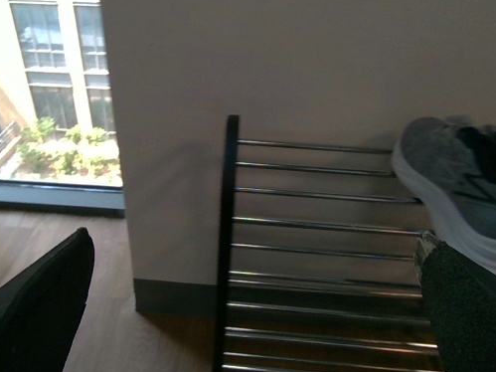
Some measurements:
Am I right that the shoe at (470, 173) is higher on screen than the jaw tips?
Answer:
Yes.
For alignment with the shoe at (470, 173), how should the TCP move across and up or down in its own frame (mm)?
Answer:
It's 229 mm to the right and 124 mm down.
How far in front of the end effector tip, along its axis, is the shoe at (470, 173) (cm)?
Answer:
About 23.1 cm, forward only.
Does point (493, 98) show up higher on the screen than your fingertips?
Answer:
Yes.
